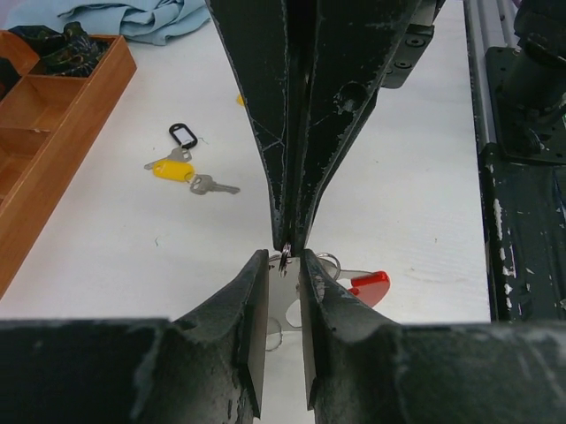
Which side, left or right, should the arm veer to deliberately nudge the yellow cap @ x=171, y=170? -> left
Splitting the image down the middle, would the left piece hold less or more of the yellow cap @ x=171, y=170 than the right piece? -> more
